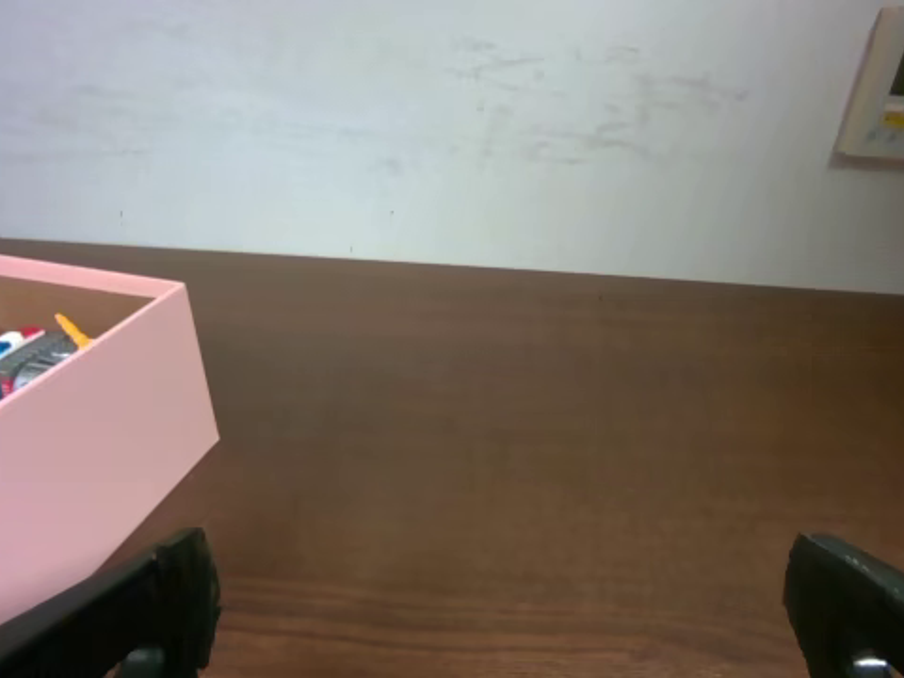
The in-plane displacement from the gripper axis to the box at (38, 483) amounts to 188 millimeters left and 82 millimeters down.
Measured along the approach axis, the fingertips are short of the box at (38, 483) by 121 millimeters.
